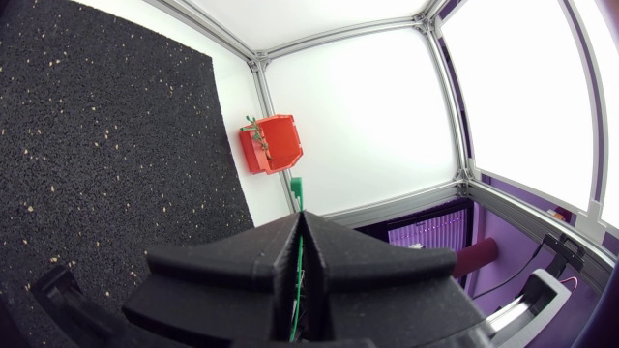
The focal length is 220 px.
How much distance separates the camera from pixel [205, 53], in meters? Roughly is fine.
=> 0.49
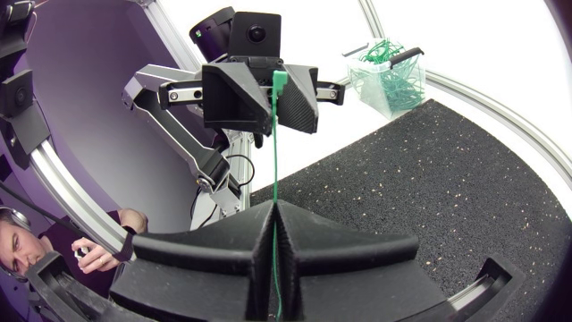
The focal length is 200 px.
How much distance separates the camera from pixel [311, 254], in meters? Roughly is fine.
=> 0.04
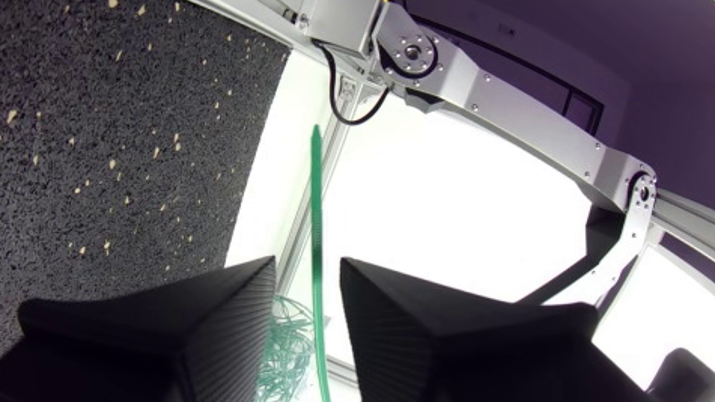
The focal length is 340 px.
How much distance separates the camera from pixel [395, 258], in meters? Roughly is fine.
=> 0.78
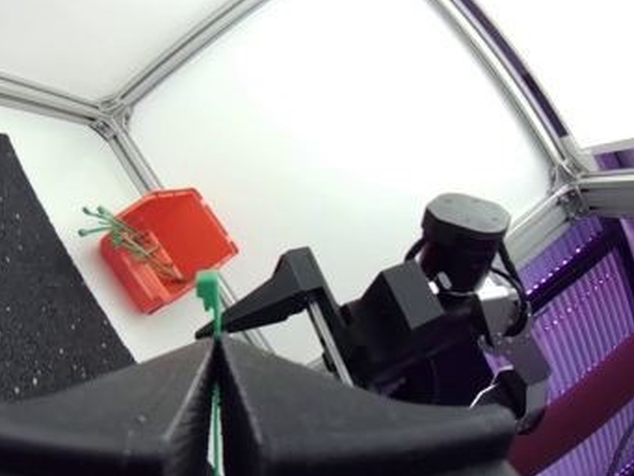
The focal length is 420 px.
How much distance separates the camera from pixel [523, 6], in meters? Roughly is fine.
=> 0.59
